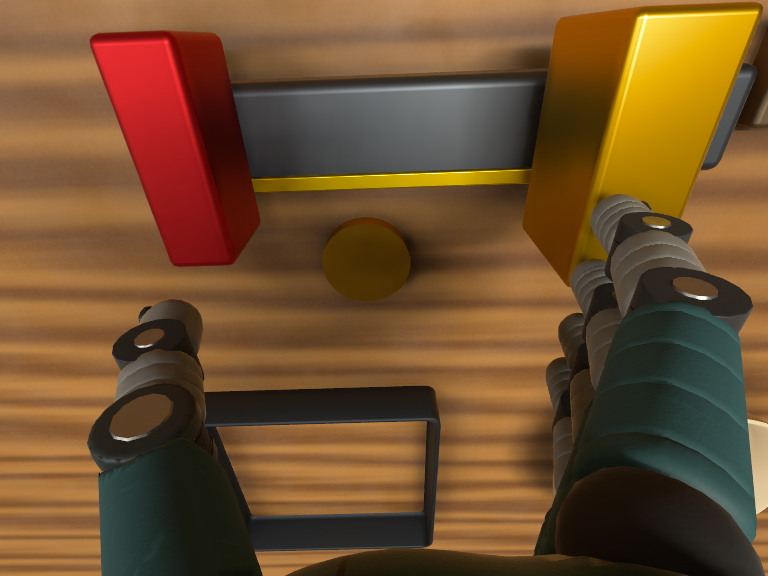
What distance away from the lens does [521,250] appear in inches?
9.98

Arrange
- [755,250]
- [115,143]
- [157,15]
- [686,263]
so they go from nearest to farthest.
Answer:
1. [686,263]
2. [157,15]
3. [115,143]
4. [755,250]

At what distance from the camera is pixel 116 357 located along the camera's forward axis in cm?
11.2

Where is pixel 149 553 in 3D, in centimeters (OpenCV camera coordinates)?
(-4.0, 4.5, 6.6)

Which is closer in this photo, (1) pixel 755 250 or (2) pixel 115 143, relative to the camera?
(2) pixel 115 143

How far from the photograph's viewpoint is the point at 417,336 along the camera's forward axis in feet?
0.956

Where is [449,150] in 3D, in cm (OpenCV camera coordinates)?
(3.3, -7.0, 19.7)

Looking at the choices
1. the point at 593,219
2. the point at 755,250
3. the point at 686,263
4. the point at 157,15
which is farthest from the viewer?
the point at 755,250

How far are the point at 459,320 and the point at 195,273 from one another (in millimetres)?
186

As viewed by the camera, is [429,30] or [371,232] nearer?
[429,30]

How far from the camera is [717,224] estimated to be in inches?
9.63

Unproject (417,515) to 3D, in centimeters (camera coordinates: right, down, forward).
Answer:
(3.6, 24.6, 42.2)

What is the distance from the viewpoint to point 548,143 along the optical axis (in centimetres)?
16.3

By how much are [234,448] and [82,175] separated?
256 millimetres

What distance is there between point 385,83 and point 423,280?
0.126 m

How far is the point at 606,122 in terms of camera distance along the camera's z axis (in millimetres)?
120

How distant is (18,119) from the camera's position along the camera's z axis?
8.24 inches

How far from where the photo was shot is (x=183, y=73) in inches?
5.36

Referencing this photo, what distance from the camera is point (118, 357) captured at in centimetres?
11.2

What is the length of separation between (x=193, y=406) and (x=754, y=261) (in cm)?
33.9

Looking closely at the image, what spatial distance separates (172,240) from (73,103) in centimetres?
11.2

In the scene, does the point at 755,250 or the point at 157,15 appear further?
the point at 755,250

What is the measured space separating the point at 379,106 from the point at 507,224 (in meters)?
0.109
